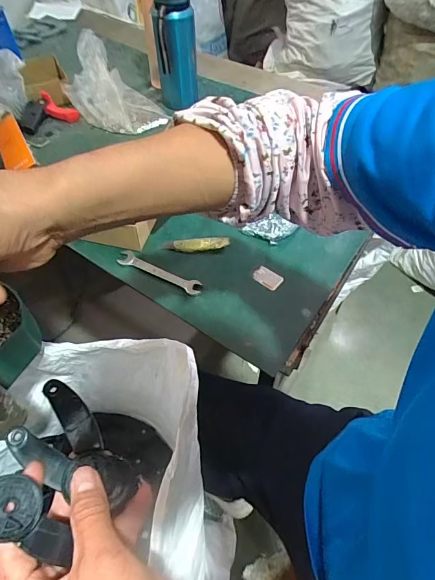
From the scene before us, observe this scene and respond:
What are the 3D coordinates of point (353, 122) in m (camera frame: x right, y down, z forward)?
(0.088, -0.109, 0.248)

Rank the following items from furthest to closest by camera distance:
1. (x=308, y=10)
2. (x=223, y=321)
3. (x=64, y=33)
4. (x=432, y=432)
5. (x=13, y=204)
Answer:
(x=308, y=10) > (x=64, y=33) > (x=223, y=321) > (x=432, y=432) > (x=13, y=204)

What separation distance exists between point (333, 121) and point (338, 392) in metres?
1.012

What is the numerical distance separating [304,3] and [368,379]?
1.142 meters

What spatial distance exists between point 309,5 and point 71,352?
1.234 metres

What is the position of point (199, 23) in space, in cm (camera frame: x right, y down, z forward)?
(-6.2, -89.3, 128.0)

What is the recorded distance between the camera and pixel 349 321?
1.406 metres

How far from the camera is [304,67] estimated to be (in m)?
1.343

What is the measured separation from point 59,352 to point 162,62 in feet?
1.707

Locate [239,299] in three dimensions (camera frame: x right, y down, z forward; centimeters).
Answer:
(3.1, 1.3, 53.0)

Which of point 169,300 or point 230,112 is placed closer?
point 230,112

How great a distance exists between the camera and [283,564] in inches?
18.38

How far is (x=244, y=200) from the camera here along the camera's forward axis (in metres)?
0.285

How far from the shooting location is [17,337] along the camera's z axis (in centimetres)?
38.2

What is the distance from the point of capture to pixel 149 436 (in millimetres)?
565

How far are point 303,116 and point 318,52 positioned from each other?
4.125ft

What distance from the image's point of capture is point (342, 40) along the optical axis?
49.55 inches

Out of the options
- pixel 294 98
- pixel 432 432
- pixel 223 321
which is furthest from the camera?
pixel 223 321

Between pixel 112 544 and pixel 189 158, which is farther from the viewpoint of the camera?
pixel 189 158

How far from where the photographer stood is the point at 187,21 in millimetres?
628

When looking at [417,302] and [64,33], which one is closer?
[64,33]

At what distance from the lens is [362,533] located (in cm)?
34.7

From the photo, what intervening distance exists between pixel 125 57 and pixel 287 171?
69.4 cm
